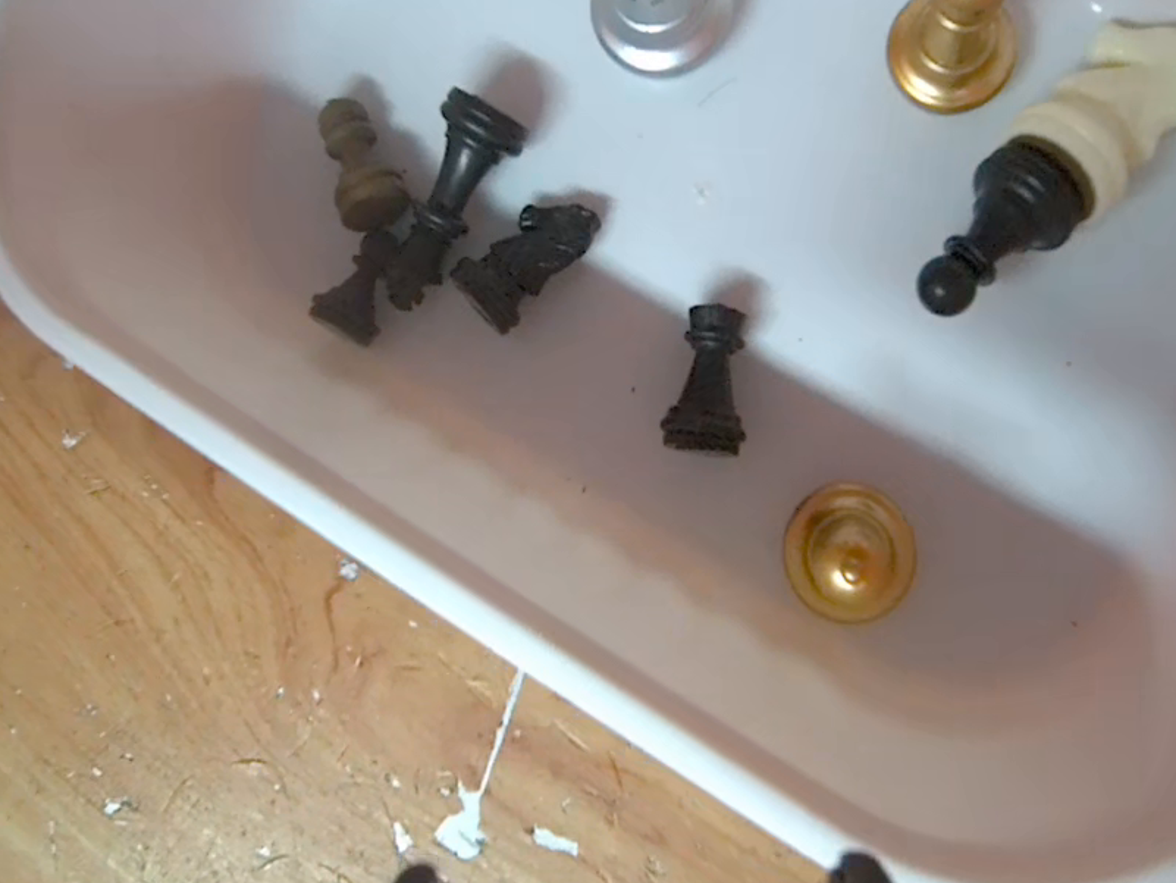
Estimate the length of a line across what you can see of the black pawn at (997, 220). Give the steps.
True span: about 3.5 cm
Edge pixels: (918, 281), (1073, 164)
Span in the image = sqrt((1073 - 918)^2 + (281 - 164)^2) = 194 px
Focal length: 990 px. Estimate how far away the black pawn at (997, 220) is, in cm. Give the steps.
Depth = focal length * true span / span in the image = 990 * 3.5 / 194 = 17.9 cm
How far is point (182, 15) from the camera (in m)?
0.217
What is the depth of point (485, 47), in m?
0.230
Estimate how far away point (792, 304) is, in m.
0.210
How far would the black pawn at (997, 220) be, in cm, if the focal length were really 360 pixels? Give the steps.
Depth = focal length * true span / span in the image = 360 * 3.5 / 194 = 6.5 cm
